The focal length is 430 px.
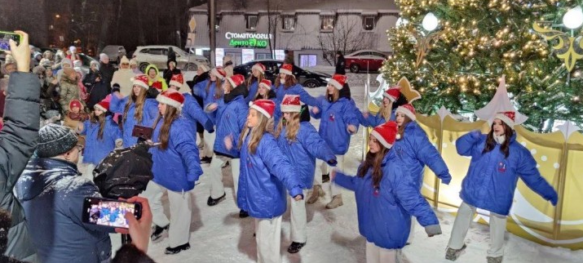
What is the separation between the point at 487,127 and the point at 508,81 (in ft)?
7.58

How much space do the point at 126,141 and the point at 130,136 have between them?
9 cm

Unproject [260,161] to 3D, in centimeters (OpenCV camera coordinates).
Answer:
(-28, 27, 397)

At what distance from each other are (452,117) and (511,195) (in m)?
1.87

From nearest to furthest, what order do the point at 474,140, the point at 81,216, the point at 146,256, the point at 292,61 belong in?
the point at 146,256
the point at 81,216
the point at 474,140
the point at 292,61

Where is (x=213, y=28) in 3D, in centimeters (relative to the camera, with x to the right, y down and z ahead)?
(-293, -384, 1628)

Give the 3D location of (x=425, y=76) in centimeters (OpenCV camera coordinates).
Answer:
(263, -108, 844)

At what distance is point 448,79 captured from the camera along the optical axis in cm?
790

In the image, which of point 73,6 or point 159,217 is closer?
point 159,217

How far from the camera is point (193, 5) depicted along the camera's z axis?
3781 cm

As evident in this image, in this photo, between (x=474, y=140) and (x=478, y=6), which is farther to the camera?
(x=478, y=6)

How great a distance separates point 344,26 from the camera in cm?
3391

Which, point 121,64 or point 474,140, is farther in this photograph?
point 121,64

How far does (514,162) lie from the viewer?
4.43 meters

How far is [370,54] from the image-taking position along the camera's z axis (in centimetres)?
2684

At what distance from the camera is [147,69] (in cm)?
948

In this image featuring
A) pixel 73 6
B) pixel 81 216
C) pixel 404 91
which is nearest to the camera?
pixel 81 216

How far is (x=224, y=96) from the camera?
6.16 metres

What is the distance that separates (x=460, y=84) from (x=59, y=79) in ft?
28.5

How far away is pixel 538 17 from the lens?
7.21m

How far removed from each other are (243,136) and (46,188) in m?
2.28

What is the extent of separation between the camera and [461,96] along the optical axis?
8122 mm

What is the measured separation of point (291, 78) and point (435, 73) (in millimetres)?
2774
